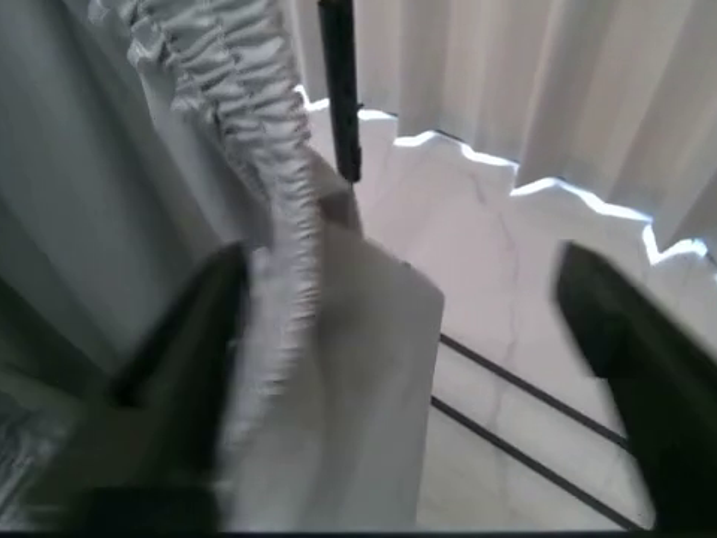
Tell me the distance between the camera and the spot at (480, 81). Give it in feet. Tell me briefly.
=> About 4.5 feet from the camera.
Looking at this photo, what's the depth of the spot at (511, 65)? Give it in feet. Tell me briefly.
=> Roughly 4.1 feet.
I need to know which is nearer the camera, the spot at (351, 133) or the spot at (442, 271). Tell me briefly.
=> The spot at (351, 133).
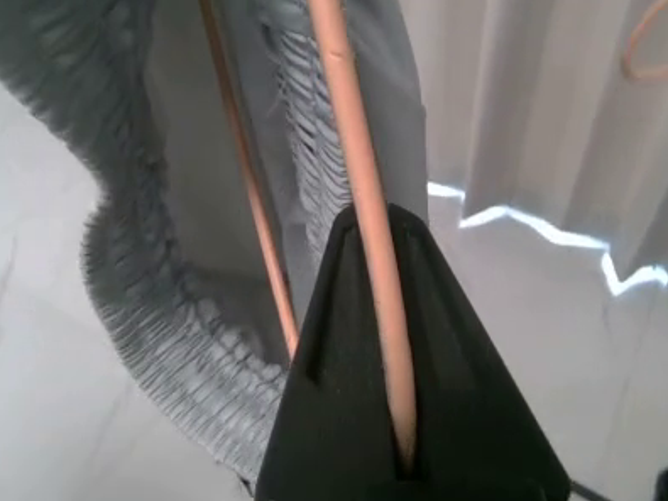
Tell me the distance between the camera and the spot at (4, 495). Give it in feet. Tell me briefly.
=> About 3.4 feet from the camera.
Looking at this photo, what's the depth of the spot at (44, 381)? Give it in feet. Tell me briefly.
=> Roughly 4.0 feet.
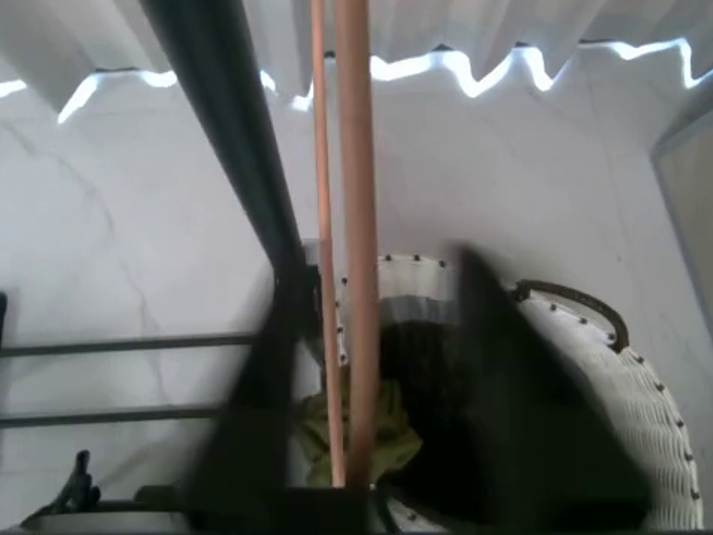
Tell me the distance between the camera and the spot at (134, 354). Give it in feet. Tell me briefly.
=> About 3.3 feet from the camera.
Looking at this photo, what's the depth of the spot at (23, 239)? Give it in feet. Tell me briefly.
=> Roughly 3.5 feet.
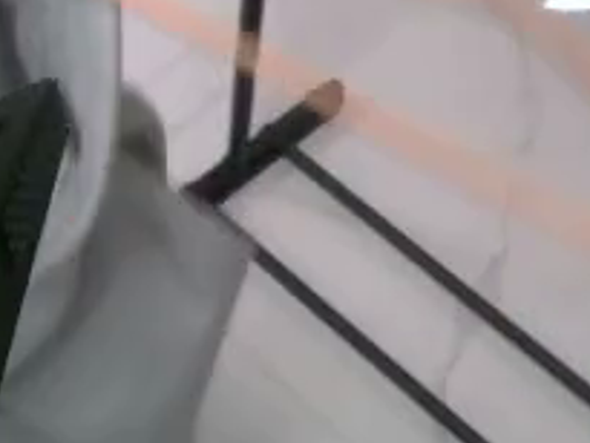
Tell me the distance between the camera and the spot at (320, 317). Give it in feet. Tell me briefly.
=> About 3.7 feet from the camera.
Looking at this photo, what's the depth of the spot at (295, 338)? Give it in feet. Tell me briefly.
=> Roughly 3.7 feet.
